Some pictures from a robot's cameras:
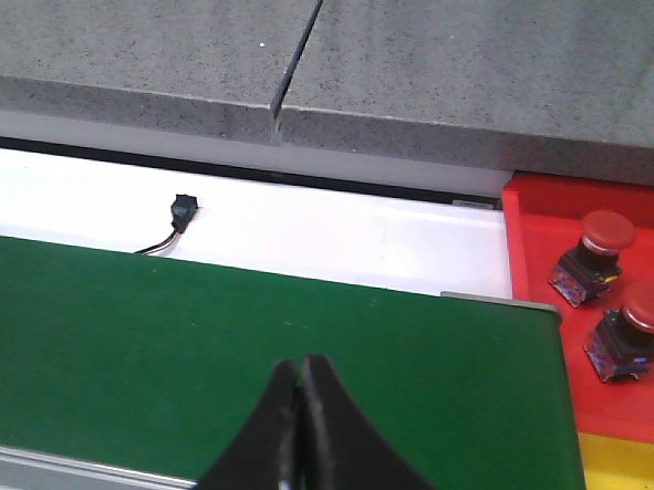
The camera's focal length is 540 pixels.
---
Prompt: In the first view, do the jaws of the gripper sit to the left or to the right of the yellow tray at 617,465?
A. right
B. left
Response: B.

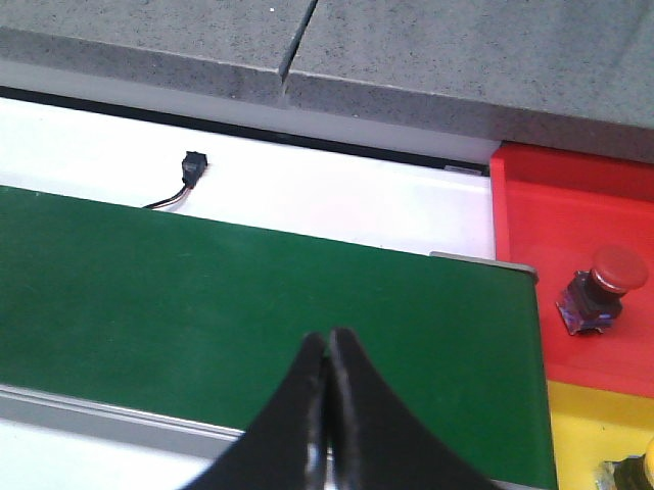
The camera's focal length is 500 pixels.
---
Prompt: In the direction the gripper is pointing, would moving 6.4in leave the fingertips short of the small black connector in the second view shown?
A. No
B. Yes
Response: B.

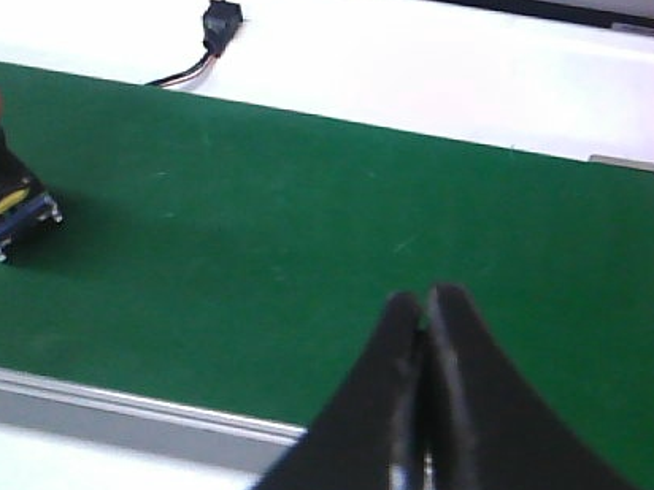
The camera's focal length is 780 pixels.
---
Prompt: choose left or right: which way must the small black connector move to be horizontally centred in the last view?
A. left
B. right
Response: B.

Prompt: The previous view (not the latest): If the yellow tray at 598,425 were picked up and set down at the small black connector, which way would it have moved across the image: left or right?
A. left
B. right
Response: A.

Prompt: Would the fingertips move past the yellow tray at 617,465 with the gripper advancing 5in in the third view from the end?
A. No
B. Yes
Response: A.

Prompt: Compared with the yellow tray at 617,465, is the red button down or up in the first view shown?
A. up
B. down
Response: A.

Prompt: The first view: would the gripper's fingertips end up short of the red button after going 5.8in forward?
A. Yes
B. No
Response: A.

